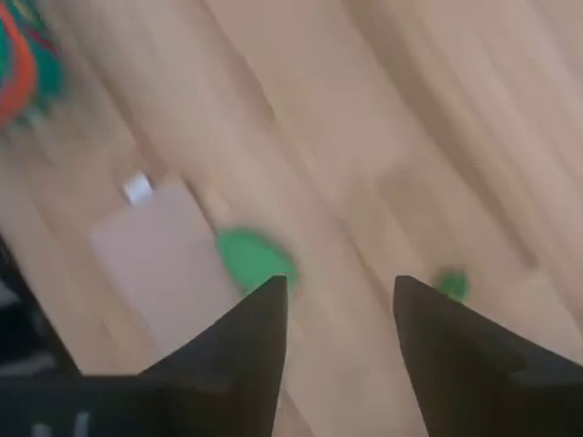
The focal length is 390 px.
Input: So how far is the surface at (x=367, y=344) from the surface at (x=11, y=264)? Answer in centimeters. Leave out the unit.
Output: 40.3
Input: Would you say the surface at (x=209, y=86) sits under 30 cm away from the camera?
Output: No.
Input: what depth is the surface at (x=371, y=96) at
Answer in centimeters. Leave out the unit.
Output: 38.1
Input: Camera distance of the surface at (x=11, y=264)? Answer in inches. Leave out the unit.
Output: 17.9
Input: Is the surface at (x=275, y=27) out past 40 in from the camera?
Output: No.
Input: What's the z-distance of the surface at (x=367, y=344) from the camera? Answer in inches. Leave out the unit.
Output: 15.4
